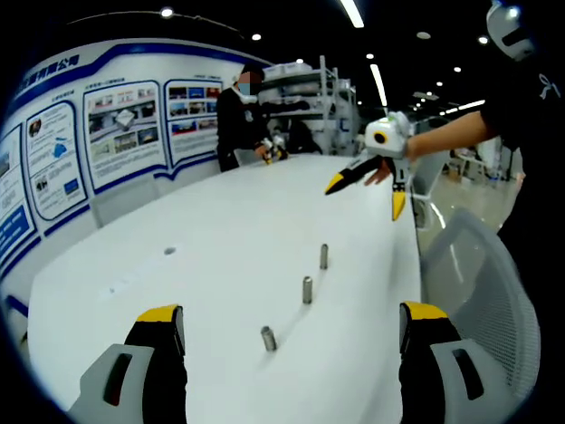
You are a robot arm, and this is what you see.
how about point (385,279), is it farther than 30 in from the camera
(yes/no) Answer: No
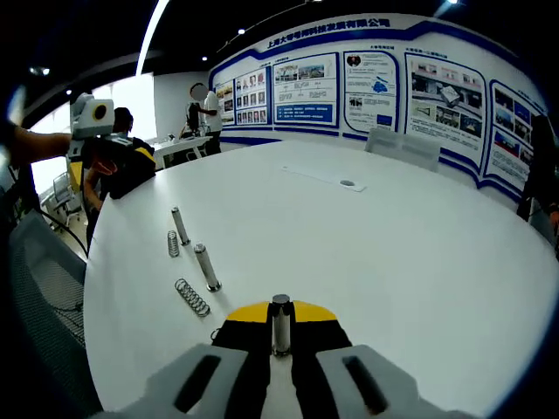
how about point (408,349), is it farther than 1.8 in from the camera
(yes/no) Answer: Yes
